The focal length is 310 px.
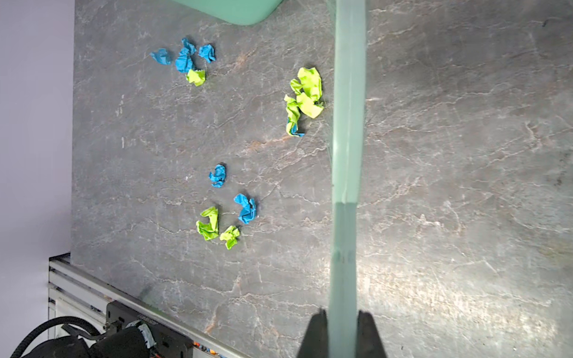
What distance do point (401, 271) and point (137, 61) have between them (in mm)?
480

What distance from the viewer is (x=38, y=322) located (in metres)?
0.744

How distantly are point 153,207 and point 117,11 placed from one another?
0.306 metres

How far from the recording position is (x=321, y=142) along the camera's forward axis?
0.330 m

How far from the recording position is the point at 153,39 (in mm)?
490

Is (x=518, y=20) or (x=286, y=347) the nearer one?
(x=518, y=20)

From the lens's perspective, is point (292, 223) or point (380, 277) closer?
point (380, 277)

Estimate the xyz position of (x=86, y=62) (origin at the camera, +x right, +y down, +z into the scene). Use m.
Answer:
(-0.347, -0.196, 0.608)

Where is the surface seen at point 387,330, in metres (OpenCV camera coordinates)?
(0.100, 0.138, 0.301)

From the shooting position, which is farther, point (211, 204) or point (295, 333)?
point (211, 204)

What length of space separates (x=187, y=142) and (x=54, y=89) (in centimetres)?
36.2

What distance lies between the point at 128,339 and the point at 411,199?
1.459 feet

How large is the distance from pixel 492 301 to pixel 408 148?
140mm

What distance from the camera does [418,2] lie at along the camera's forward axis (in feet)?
0.842

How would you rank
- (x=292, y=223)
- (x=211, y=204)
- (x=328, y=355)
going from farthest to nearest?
(x=211, y=204)
(x=292, y=223)
(x=328, y=355)

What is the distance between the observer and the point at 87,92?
611 mm

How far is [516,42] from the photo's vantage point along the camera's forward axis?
0.214 metres

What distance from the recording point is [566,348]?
0.214m

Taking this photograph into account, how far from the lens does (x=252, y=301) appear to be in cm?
40.6

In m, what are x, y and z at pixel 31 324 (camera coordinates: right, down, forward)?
(-0.493, 0.264, 0.736)

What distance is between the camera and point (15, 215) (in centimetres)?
66.9

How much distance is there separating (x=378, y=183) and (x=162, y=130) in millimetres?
341

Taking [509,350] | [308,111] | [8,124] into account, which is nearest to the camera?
[509,350]
